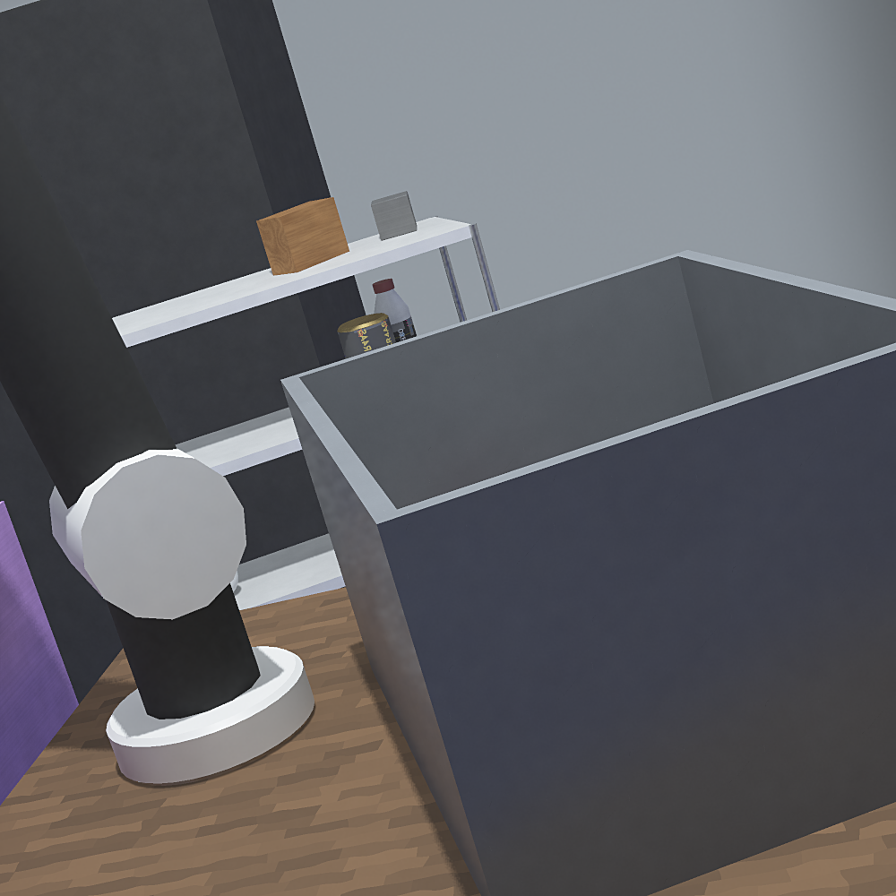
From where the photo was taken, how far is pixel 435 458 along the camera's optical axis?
44.00 inches

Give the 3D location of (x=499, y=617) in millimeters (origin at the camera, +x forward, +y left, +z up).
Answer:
(734, -23, -77)

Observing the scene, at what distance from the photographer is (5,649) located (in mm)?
1320

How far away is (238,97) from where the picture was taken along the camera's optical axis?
2888mm

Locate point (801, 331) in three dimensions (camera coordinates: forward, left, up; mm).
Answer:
(947, -207, 69)

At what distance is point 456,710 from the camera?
739mm

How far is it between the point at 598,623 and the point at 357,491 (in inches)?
5.15

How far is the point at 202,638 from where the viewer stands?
1059mm

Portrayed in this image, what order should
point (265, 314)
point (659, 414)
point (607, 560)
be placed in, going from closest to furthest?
point (607, 560)
point (659, 414)
point (265, 314)

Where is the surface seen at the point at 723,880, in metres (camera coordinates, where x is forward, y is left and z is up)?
(0.773, -0.132, -0.207)

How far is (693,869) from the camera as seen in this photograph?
78.1 centimetres

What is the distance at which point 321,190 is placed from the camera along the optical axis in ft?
10.882

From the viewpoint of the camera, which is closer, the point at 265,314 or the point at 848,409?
the point at 848,409

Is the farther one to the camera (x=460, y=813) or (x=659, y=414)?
(x=659, y=414)

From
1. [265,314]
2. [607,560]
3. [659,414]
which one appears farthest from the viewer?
[265,314]

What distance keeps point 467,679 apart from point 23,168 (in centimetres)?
45.8

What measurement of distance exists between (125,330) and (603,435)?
1.128 metres

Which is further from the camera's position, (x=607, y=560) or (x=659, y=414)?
(x=659, y=414)

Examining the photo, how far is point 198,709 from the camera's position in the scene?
3.498 ft

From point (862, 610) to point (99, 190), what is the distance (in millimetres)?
2408

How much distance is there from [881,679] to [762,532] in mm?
100

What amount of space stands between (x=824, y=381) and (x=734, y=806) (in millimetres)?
209

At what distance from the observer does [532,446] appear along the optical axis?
113.1cm
